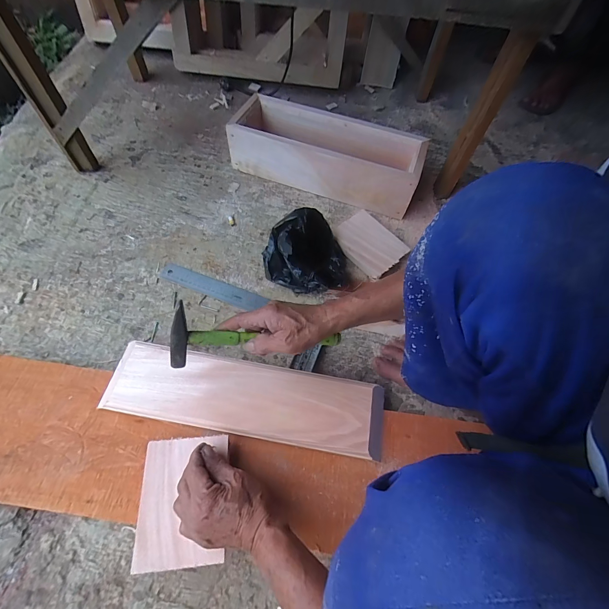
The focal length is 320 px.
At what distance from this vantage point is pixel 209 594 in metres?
0.415

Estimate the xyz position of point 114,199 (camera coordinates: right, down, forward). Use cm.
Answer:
(-43.1, -24.0, 71.7)

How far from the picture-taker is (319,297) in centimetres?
63.3

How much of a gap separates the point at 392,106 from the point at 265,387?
3.075 feet

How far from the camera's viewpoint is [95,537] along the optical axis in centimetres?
43.6

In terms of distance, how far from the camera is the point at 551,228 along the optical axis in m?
0.184

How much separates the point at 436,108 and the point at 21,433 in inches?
49.55

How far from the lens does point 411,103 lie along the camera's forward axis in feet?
3.203

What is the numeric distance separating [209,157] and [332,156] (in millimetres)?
337

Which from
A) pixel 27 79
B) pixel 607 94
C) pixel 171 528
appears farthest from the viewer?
pixel 607 94

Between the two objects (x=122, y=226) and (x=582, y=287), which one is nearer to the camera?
(x=582, y=287)

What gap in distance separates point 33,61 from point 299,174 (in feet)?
1.692

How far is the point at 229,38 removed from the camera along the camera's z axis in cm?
96.1

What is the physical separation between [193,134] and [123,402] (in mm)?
691

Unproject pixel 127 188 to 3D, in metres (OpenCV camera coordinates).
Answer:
(-0.411, -0.268, 0.732)

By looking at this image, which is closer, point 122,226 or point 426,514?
point 426,514

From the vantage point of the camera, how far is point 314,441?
1.501ft

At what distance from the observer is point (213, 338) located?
421 millimetres

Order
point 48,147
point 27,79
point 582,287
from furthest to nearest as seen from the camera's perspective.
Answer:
1. point 48,147
2. point 27,79
3. point 582,287

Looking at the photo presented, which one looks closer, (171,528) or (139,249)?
(171,528)

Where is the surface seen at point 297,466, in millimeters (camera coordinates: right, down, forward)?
(-10, 236, 459)

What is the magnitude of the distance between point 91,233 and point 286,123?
1.653ft

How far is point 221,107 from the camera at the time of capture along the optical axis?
88.7 centimetres
